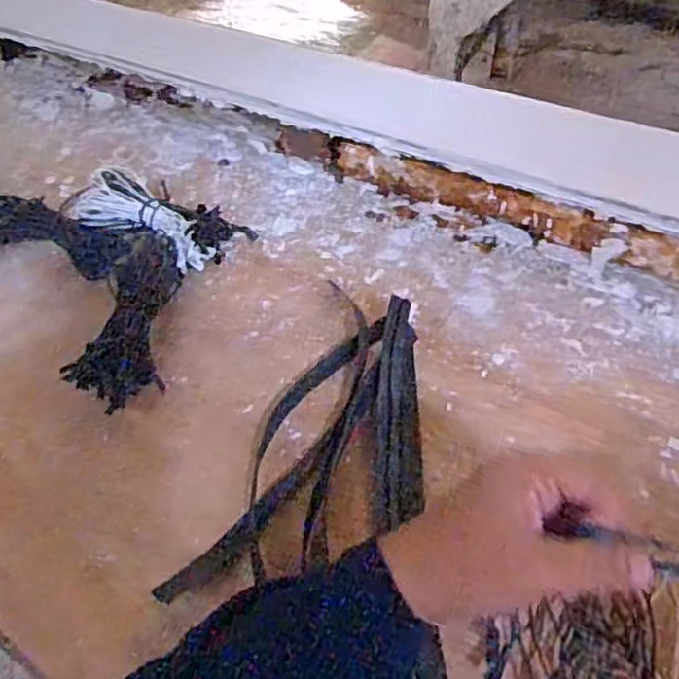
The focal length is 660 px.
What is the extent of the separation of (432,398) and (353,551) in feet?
0.394

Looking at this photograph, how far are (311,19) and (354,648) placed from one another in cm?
226.5

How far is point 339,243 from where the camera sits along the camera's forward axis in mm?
574

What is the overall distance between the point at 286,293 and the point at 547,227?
0.222m

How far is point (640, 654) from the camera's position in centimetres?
38.5

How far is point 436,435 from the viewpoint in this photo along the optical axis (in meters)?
0.470

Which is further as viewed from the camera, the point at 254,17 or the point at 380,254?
the point at 254,17

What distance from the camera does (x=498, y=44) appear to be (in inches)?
76.89

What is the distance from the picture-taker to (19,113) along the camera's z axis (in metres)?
0.692

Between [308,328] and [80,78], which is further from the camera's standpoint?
[80,78]

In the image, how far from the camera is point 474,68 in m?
1.976

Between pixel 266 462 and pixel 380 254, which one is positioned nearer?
pixel 266 462

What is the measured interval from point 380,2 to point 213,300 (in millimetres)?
2087

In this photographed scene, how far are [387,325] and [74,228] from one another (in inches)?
11.24

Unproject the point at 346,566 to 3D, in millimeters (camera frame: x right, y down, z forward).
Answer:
(2, 126, 412)

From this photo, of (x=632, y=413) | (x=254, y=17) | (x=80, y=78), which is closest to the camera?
(x=632, y=413)

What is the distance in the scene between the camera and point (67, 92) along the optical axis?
0.715 metres

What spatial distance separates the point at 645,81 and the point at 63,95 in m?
1.859

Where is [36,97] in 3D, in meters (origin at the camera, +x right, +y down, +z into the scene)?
(-0.355, -0.281, 0.708)

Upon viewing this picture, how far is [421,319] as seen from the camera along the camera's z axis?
52.4 centimetres

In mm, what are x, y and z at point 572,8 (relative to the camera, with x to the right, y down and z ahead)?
(715, -1019, 1947)

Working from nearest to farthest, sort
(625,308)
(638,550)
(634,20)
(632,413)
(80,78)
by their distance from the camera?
(638,550), (632,413), (625,308), (80,78), (634,20)

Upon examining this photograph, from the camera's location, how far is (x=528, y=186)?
534mm
